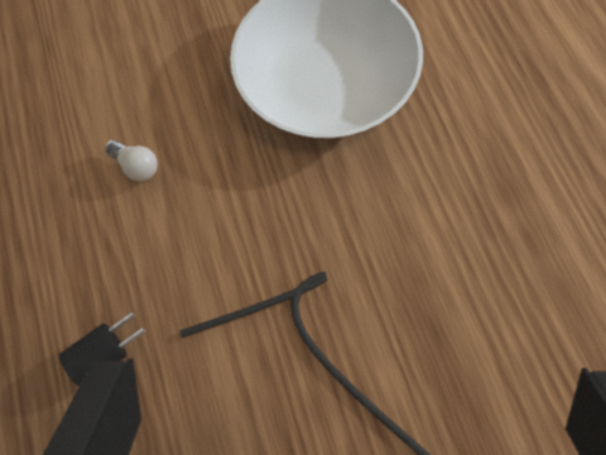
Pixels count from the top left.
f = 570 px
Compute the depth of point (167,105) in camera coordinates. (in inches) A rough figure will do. Around 17 in.
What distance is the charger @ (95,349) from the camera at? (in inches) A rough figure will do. Depth: 14 in.
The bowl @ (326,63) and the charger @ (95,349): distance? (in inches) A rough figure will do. 10 in
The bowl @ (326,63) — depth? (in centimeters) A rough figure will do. I'd estimate 44 cm.
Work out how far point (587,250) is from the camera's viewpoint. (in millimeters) Point (587,250) sits about 385 mm away.
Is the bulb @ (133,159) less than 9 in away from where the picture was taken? no
